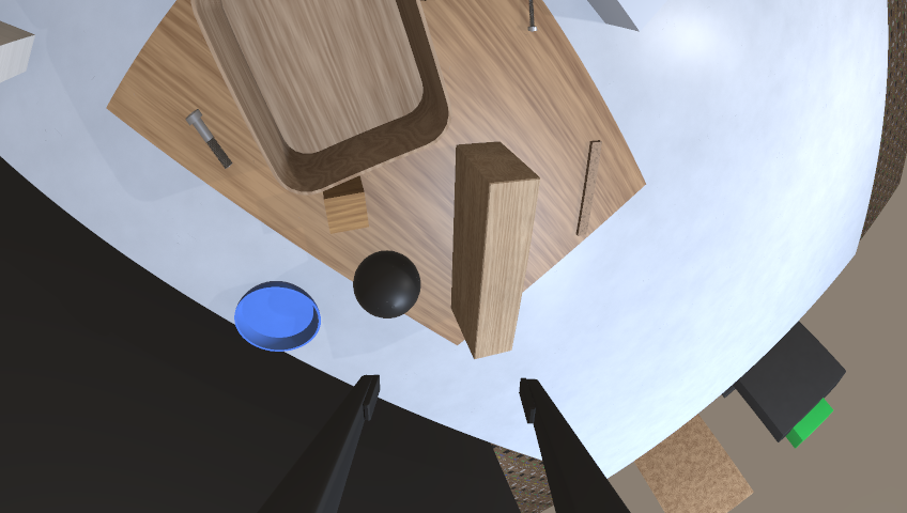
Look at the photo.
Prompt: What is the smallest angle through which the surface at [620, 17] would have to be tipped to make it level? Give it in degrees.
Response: 90

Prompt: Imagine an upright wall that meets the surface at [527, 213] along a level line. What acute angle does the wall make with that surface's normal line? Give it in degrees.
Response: 0

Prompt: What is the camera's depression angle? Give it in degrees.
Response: 50

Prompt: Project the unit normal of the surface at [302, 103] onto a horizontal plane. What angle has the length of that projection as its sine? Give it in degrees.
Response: 0

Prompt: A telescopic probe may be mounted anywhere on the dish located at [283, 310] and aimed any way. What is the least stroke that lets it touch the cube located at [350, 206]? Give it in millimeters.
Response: 75

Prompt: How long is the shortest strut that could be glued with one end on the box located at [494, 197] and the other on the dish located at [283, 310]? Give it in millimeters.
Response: 137

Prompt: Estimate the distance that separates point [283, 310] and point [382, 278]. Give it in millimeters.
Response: 121

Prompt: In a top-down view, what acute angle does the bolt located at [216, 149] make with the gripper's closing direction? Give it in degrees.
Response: 67

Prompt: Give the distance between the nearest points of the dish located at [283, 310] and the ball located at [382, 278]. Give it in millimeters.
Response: 43

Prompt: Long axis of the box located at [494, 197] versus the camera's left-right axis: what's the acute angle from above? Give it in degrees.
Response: 88

